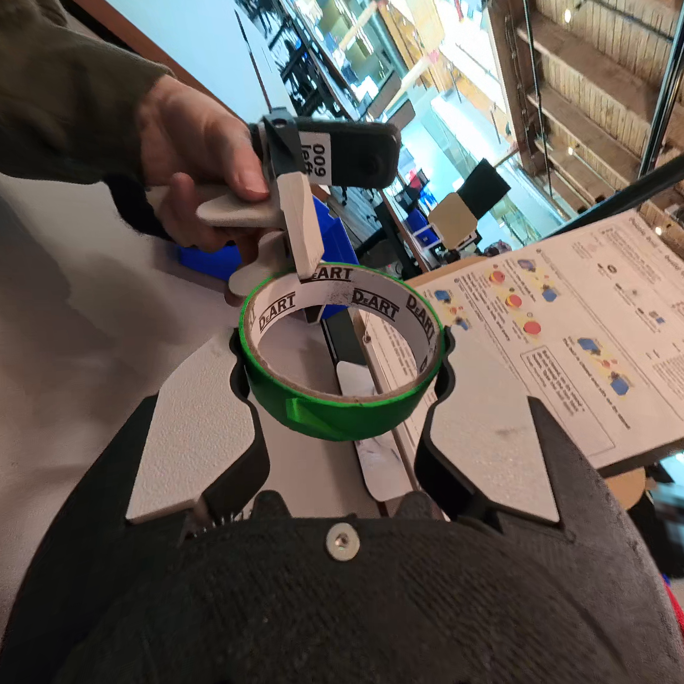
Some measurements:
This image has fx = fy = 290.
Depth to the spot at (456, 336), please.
Roughly 11 cm from the viewpoint.
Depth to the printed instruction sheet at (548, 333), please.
Roughly 36 cm from the viewpoint.
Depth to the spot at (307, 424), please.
Roughly 10 cm from the viewpoint.
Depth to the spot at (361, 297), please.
Roughly 16 cm from the viewpoint.
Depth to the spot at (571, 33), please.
Roughly 394 cm from the viewpoint.
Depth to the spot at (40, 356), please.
Roughly 21 cm from the viewpoint.
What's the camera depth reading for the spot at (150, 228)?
About 20 cm.
